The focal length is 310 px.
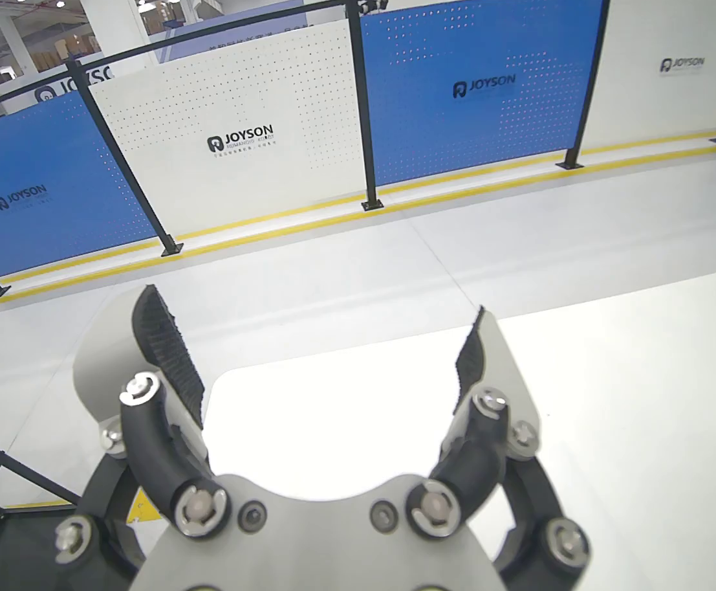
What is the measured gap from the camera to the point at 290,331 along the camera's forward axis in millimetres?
1405

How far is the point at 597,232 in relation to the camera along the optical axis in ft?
5.448

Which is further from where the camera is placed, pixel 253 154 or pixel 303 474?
pixel 253 154

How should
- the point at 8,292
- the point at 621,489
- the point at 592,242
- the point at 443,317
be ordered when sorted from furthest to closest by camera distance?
the point at 8,292
the point at 592,242
the point at 443,317
the point at 621,489

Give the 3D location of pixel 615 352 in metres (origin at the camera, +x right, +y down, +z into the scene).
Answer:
(0.338, 0.075, 0.418)

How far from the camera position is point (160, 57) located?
4.833 feet

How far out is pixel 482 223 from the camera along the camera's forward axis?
182.5 centimetres

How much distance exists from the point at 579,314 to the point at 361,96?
1766mm

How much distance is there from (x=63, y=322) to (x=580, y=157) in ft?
11.746

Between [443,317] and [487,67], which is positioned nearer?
[443,317]

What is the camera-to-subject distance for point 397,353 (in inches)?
18.01

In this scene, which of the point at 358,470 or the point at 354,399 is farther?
the point at 354,399

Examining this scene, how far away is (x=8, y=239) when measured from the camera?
173.6cm

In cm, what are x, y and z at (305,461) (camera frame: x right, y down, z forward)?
(-6.1, 19.4, 35.1)

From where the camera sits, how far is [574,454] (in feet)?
1.090

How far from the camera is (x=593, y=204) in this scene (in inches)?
72.82

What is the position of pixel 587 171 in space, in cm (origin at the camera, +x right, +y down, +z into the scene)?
(153.1, -82.3, 212.8)

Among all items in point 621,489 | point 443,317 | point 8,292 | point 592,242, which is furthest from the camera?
point 8,292

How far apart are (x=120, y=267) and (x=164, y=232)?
395 mm

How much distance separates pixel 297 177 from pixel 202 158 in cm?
59.8

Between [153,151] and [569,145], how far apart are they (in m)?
2.765

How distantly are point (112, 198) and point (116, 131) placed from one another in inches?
16.91

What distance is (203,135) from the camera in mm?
1732
